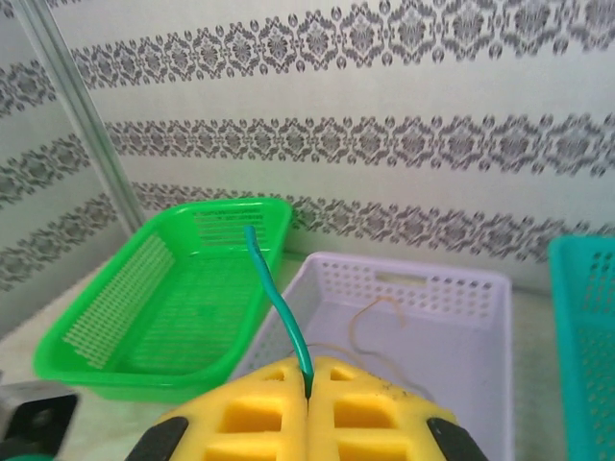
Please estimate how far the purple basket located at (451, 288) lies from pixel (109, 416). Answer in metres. 0.452m
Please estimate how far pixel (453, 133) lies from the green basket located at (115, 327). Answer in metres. 0.534m
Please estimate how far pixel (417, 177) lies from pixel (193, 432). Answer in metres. 0.508m
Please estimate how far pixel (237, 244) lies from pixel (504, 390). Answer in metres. 0.496m
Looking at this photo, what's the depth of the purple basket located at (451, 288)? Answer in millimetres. 468mm
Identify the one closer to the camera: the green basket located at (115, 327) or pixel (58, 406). pixel (58, 406)
